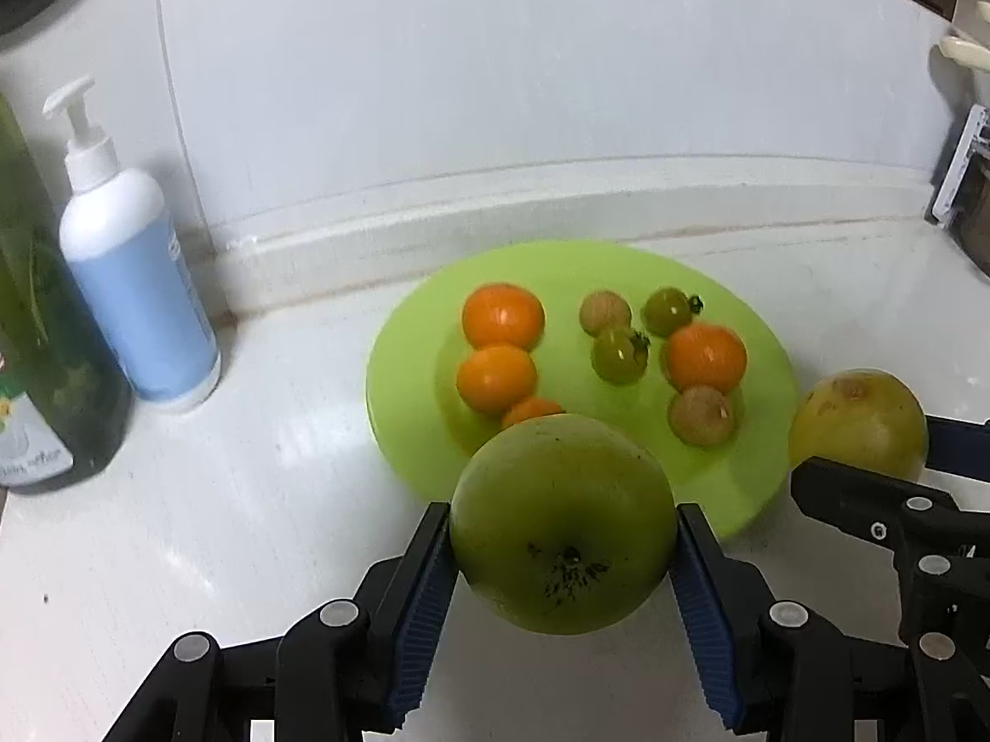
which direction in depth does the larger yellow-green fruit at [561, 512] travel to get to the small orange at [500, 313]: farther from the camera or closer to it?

Farther.

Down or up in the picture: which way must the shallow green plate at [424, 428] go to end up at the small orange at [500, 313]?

Up.

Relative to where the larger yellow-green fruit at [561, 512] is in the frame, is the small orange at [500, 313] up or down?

Up.

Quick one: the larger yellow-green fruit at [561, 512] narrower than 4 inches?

Yes.

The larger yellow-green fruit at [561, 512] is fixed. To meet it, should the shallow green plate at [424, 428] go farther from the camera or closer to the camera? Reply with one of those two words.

Closer.

